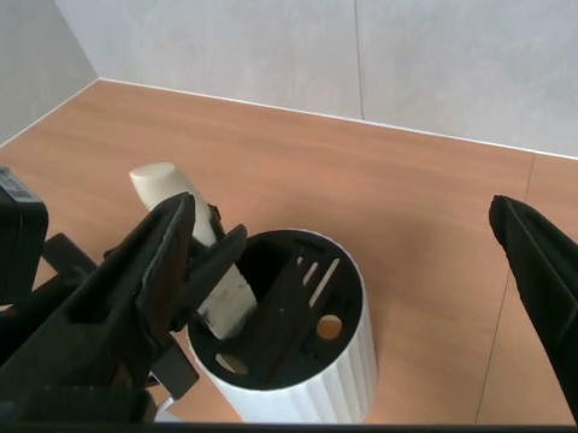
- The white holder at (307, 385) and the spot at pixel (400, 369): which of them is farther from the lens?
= spot at pixel (400, 369)
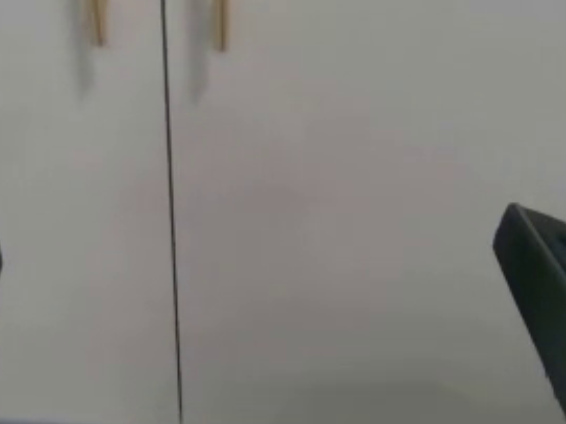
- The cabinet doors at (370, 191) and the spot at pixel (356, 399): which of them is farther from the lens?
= spot at pixel (356, 399)
